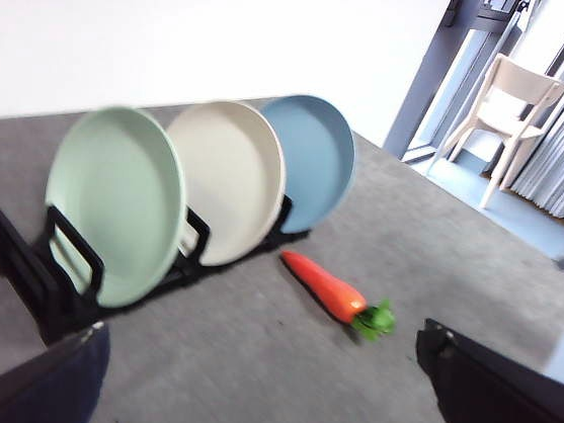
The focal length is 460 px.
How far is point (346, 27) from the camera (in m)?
1.177
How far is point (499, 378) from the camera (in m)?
0.096
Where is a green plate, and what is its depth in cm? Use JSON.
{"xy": [115, 182], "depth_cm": 50.0}
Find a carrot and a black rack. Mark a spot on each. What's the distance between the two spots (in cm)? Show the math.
Carrot: at (338, 298), depth ≈ 57.0 cm
Black rack: at (62, 311), depth ≈ 45.1 cm
Gap in the image plane ≈ 28.9 cm
Depth gap = 57.0 − 45.1 = 11.9 cm
Straight-line distance = √(gap in the image plane² + depth gap²) = √(28.9² + 11.9²) = 31.3 cm
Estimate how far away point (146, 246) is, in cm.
47.0
